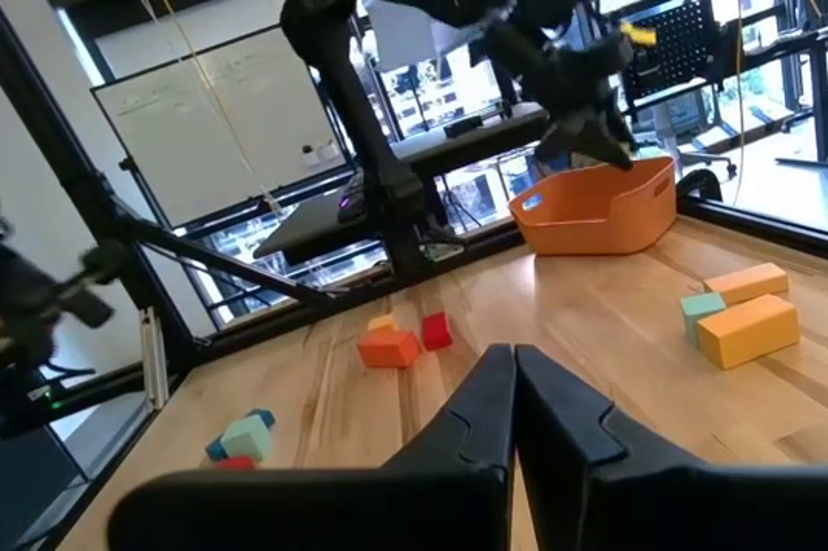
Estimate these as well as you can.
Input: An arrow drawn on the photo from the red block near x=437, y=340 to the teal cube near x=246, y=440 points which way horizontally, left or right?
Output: left
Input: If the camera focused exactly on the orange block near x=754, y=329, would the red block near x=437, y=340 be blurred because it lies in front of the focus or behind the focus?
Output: behind the focus
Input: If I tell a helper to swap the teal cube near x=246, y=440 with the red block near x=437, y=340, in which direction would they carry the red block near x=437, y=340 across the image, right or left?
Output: left
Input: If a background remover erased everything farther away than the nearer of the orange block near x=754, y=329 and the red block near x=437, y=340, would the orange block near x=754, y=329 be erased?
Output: no
